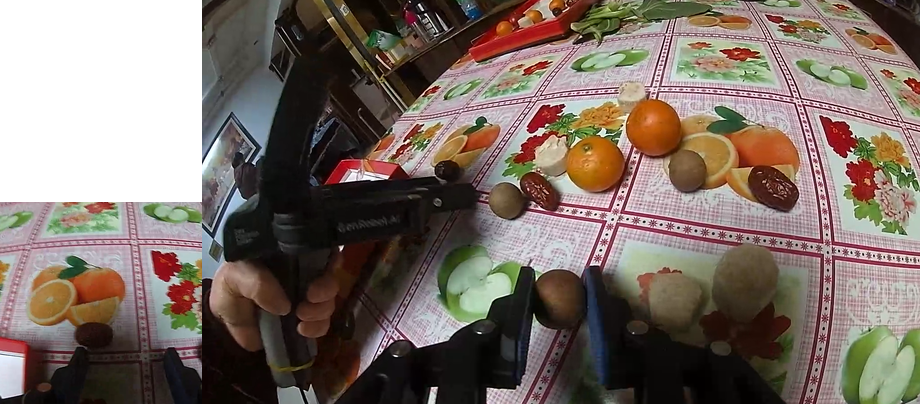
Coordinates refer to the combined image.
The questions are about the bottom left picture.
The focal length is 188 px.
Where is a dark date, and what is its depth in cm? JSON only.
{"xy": [93, 335], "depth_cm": 12.9}
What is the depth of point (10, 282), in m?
0.158
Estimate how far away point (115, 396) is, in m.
0.117
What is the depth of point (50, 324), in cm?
14.0
